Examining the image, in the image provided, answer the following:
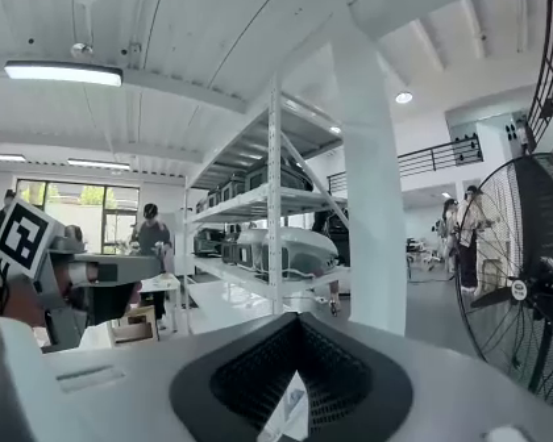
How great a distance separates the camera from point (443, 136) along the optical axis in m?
4.130

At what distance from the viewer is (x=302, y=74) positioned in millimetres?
1439

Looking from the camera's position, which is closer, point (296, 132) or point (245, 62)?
point (296, 132)

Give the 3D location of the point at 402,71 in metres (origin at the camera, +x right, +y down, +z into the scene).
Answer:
(2.936, -3.672, 3.520)

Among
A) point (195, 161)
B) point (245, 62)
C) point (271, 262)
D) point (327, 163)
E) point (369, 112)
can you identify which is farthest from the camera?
point (327, 163)

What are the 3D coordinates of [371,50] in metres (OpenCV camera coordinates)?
(0.588, -1.127, 0.958)

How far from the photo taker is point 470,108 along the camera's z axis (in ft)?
11.217

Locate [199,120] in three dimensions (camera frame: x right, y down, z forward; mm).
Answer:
(-1110, -1399, 2577)

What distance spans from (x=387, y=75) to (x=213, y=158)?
198.45 inches

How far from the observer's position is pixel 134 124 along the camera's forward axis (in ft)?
8.150

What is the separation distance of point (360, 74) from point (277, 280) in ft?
3.787

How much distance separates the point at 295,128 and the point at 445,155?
18.621 ft

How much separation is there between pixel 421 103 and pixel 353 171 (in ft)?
19.259

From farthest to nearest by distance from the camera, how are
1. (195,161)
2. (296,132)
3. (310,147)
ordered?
(195,161)
(310,147)
(296,132)

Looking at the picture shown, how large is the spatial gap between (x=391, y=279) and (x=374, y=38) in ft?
5.140

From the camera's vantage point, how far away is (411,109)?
461.6 cm

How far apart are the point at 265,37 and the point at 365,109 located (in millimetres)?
1164

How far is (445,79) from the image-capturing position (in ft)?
11.212

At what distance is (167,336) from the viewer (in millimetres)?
2122

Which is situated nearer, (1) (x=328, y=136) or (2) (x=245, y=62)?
(1) (x=328, y=136)

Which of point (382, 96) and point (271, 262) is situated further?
point (382, 96)

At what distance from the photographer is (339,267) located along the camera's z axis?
1068 millimetres

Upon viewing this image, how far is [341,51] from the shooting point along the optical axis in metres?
0.989
